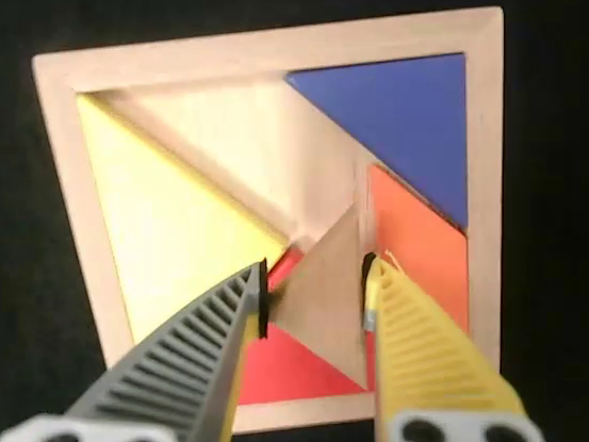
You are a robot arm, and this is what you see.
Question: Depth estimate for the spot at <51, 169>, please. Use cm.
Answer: roughly 13.2 centimeters

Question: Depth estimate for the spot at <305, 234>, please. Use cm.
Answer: roughly 13.9 centimeters

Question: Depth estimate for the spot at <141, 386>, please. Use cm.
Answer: roughly 8.6 centimeters

